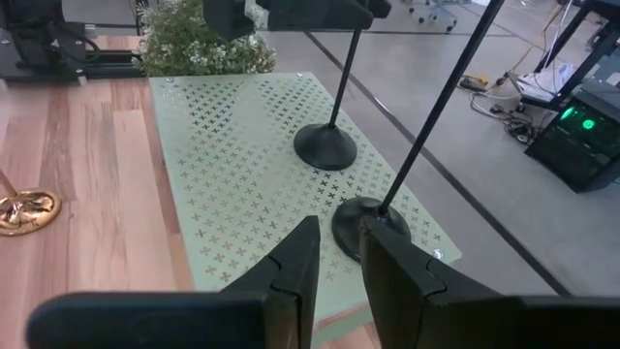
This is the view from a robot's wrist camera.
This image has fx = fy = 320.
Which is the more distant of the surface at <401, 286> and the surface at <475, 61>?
The surface at <475, 61>.
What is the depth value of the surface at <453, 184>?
~190.8 cm.
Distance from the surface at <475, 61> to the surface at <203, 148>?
~390.1 cm.
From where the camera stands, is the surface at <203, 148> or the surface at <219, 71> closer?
The surface at <203, 148>.
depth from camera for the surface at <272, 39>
~288.6 cm.
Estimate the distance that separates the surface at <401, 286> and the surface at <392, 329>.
~1.3 cm.
